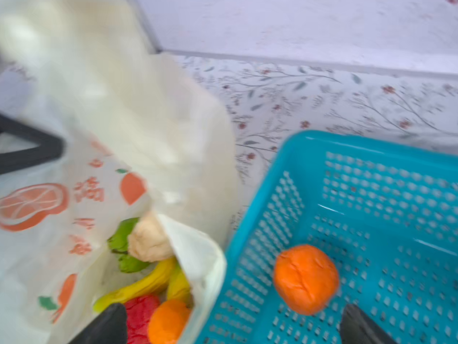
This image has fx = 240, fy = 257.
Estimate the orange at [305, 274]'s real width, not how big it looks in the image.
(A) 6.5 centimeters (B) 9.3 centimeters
(A)
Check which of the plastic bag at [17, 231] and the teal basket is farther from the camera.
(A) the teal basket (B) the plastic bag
(A)
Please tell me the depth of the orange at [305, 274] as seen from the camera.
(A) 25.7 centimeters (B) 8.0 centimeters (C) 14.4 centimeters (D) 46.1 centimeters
(A)
